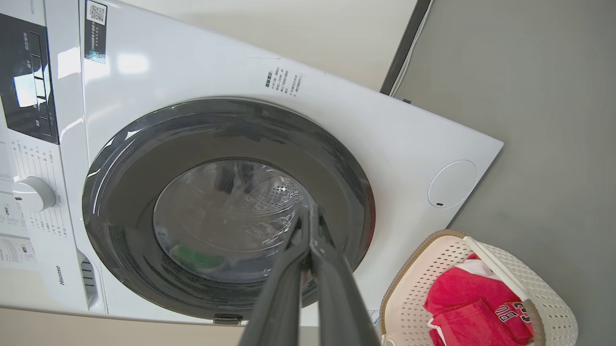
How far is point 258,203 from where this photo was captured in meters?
0.46

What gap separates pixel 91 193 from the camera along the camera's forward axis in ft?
1.09

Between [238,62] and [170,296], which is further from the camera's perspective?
[170,296]

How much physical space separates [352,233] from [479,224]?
0.883ft

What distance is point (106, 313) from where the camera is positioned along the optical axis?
51.0 centimetres

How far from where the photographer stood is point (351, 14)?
2.005 feet

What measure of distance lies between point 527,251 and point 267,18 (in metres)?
0.73

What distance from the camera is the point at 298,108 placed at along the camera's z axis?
13.79 inches

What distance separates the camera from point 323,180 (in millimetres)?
375

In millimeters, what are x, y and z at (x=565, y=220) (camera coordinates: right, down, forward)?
(398, 72, 343)

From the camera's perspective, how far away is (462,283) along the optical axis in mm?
413

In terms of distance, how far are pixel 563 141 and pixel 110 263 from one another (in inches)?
31.09

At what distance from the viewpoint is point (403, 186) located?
1.449 feet

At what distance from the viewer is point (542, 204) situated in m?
0.38

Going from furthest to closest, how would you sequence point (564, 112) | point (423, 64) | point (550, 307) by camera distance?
point (423, 64) > point (564, 112) > point (550, 307)

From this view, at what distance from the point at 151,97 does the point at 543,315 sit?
554mm

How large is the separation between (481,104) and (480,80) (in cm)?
6.9

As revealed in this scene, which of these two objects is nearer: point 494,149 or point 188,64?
point 188,64

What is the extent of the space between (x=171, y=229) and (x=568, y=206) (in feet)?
2.17

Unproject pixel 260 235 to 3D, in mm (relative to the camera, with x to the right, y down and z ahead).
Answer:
(-98, 130, 499)

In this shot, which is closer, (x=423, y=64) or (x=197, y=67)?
(x=197, y=67)

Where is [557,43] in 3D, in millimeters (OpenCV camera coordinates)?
(455, -238, 398)

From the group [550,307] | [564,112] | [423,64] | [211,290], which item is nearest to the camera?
[550,307]
